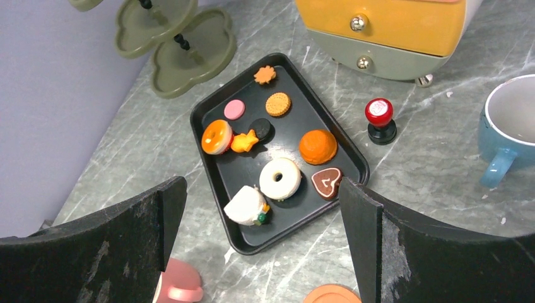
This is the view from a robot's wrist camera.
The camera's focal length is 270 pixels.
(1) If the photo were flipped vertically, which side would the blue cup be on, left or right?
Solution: Right.
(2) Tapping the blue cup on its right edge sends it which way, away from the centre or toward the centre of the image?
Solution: Toward the centre.
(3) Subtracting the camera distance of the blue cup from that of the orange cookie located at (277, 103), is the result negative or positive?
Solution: Positive.
